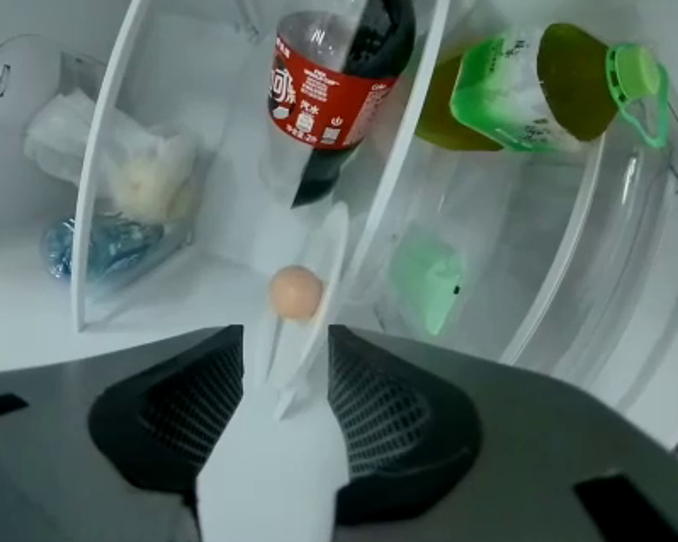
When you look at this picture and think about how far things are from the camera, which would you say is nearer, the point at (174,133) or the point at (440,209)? The point at (174,133).
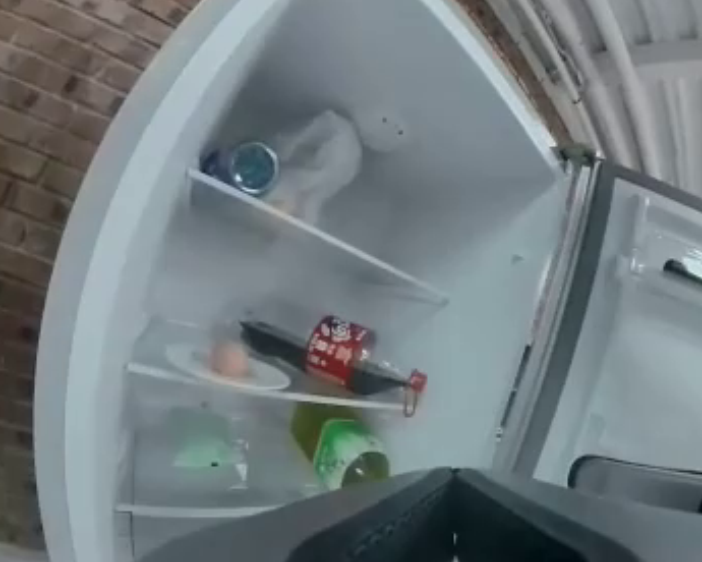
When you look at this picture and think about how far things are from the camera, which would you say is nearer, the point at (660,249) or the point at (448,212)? The point at (660,249).
